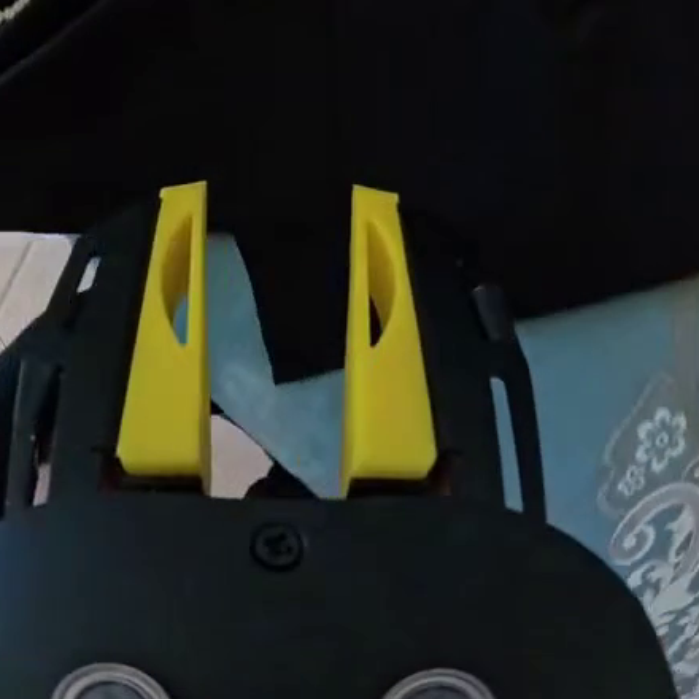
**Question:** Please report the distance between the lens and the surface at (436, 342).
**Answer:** roughly 84 millimetres

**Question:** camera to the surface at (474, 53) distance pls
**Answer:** roughly 205 millimetres

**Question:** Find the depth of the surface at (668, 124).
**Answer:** roughly 196 millimetres

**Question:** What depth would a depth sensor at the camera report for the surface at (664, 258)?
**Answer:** roughly 212 millimetres

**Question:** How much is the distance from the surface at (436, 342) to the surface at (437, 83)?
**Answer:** roughly 192 millimetres

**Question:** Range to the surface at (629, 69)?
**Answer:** roughly 193 millimetres

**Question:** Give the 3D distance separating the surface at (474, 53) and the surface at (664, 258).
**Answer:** roughly 154 millimetres

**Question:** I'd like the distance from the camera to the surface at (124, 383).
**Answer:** roughly 70 millimetres

